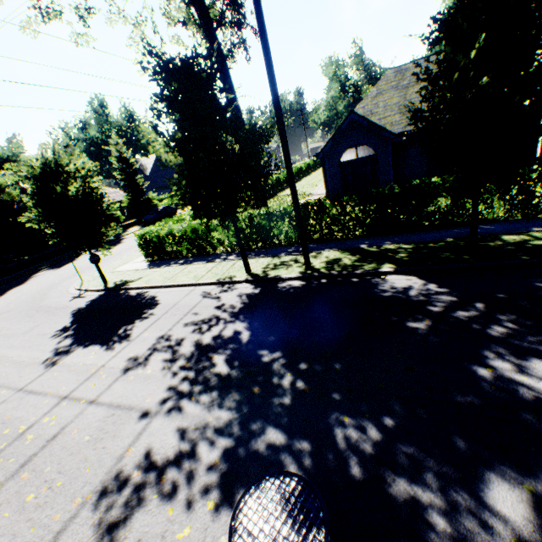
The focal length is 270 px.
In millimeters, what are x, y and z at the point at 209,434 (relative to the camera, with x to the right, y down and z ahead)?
(-988, 2636, 4359)

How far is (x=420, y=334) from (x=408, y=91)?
784 inches

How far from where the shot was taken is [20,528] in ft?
12.1

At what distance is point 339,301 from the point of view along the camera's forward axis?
23.5 ft

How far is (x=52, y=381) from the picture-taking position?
22.3 ft

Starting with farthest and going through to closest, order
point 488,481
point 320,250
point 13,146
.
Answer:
point 13,146 → point 320,250 → point 488,481

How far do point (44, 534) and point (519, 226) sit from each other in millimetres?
12885

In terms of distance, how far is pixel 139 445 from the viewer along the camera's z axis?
14.8ft

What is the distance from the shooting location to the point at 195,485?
369cm

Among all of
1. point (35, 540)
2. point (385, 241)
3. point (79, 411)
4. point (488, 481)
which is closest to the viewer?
point (488, 481)

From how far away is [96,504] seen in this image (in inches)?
148

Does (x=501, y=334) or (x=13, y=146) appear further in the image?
(x=13, y=146)

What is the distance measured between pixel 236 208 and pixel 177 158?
7.96 ft

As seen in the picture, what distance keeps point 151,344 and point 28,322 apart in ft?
25.6

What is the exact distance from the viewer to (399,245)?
940 cm

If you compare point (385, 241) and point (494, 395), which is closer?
point (494, 395)

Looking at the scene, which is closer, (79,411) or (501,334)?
(501,334)

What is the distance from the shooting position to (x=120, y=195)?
37625 mm

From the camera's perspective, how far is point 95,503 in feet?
12.4

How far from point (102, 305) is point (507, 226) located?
1501cm

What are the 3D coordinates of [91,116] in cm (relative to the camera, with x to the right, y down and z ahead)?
(-4726, -4078, 7150)

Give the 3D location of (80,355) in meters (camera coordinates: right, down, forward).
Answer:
(-5.42, 2.39, 7.70)

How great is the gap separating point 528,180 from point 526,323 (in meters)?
3.47
